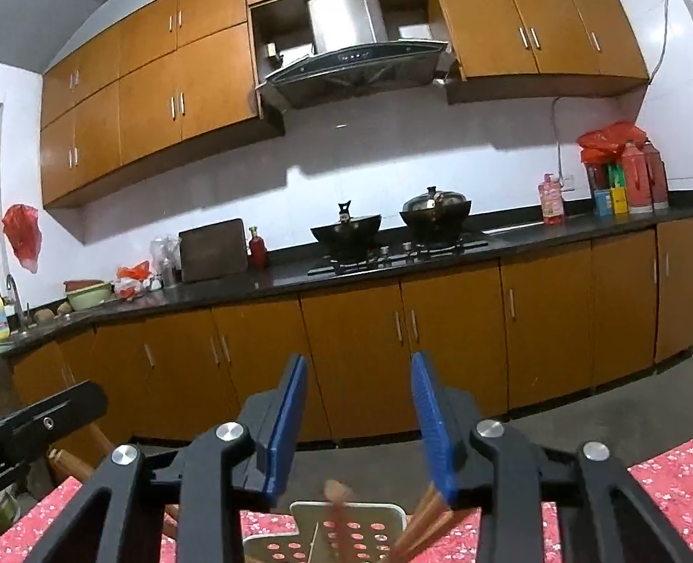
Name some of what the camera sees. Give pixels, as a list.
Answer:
- wooden stick (338, 509)

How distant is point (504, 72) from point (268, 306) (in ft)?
4.68

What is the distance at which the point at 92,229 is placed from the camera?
81.74 inches

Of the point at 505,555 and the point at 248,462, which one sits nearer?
the point at 505,555

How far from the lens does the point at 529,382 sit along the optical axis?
131.9cm

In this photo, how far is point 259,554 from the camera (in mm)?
226

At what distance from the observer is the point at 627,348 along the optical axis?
1.24 m

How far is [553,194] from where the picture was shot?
5.231 feet

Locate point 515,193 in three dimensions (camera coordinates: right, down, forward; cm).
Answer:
(88.8, -46.5, 171.8)

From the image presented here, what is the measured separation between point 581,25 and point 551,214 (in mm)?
1042

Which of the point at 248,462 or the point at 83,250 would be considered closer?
the point at 248,462

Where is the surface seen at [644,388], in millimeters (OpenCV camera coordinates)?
(1372, 513, 1194)

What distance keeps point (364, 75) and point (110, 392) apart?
6.619ft

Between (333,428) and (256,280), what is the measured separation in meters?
0.73

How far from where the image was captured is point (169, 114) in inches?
58.50

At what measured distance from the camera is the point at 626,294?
1194 millimetres

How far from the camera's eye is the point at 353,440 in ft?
4.88

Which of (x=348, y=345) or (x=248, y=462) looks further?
(x=348, y=345)
